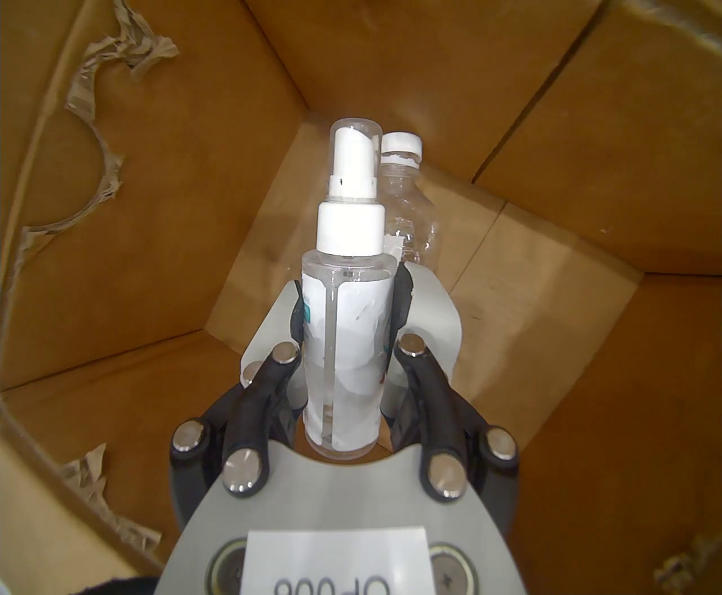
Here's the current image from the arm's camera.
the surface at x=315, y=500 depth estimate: 5.4 centimeters
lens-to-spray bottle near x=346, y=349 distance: 10.8 centimeters
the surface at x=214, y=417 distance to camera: 7.8 centimeters
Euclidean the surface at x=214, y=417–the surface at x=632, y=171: 18.0 centimeters
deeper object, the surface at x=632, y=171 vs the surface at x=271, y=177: the surface at x=271, y=177
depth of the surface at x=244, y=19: 13.1 centimeters
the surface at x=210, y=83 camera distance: 13.7 centimeters
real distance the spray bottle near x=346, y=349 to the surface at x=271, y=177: 18.1 centimeters
